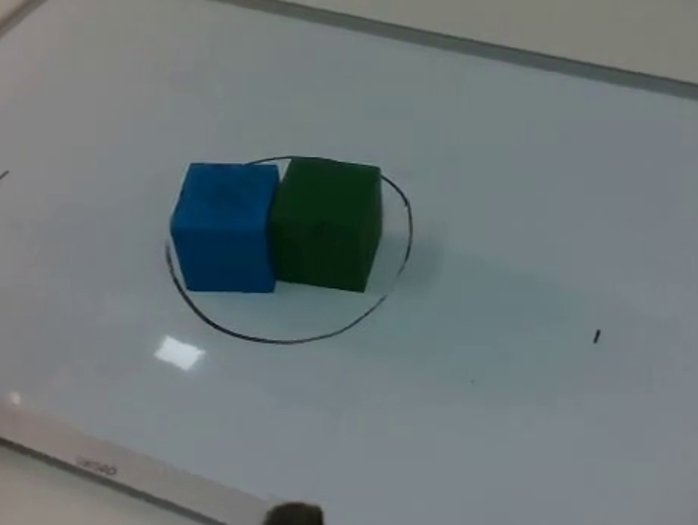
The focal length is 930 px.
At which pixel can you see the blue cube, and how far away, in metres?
(229,225), 0.468 metres

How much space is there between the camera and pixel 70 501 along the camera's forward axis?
0.426m

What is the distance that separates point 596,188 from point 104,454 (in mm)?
310

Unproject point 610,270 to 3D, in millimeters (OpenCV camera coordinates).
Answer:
(140, 5, 499)

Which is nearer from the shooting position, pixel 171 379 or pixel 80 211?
pixel 171 379

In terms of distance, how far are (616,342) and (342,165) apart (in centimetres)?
16.8

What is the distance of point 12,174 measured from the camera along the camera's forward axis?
1.934 ft

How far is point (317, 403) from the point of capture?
1.480 ft

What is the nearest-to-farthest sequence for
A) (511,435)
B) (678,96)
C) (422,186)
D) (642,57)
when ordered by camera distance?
(511,435)
(422,186)
(678,96)
(642,57)

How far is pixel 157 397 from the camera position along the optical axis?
1.511ft

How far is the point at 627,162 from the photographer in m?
0.557

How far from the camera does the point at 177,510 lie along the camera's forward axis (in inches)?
16.43

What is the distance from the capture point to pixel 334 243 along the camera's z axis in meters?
0.472

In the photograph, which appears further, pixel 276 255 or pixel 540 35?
pixel 540 35

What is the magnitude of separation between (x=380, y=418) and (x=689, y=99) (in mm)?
307

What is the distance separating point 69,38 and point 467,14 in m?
0.289

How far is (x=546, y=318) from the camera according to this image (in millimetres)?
478

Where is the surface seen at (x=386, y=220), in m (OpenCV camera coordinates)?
(0.022, -0.024, 0.537)
